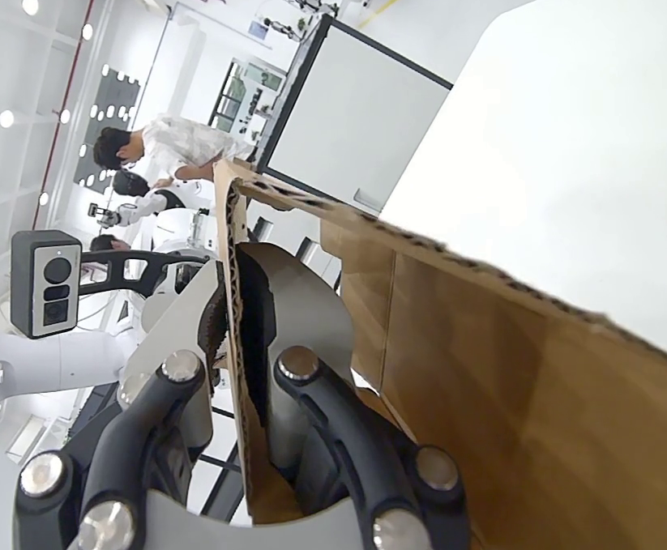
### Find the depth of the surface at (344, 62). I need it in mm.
roughly 909 mm

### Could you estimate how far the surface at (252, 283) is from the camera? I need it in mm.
roughly 112 mm

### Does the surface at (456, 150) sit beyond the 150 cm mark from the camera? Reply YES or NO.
NO

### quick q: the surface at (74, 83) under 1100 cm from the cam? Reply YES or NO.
YES

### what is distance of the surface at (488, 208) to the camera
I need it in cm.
roughly 48.1 cm

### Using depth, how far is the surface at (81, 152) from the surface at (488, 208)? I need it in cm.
roughly 740.3 cm

